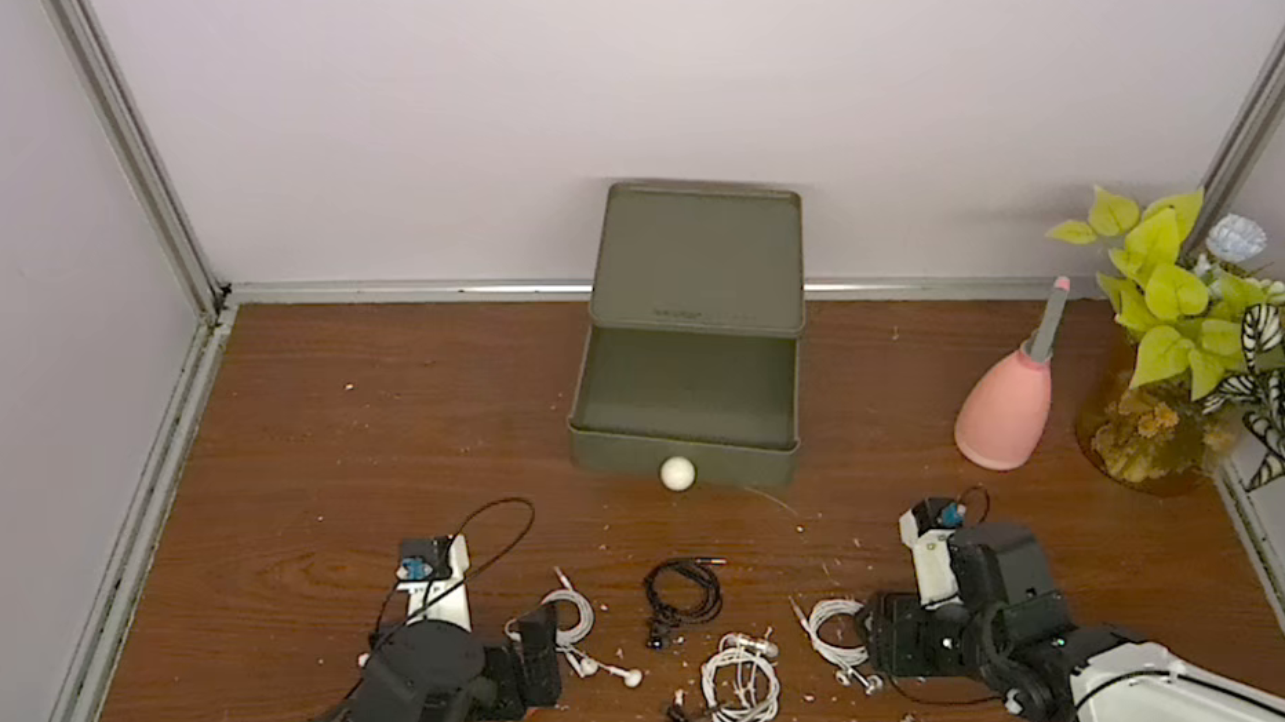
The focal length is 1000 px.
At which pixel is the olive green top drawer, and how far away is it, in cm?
(688, 379), 94.7 cm
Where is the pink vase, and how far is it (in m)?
(1001, 418), 1.029 m
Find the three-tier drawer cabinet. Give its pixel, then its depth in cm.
(694, 281), 95.5 cm
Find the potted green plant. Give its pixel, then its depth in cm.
(1216, 358), 85.0 cm
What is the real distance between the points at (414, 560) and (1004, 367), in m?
0.636
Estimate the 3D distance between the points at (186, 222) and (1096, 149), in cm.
104.9
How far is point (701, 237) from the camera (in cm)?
99.8
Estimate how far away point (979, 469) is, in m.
1.068
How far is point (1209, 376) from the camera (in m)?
0.839
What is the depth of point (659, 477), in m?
0.857
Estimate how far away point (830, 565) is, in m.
0.998
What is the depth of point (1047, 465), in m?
1.070
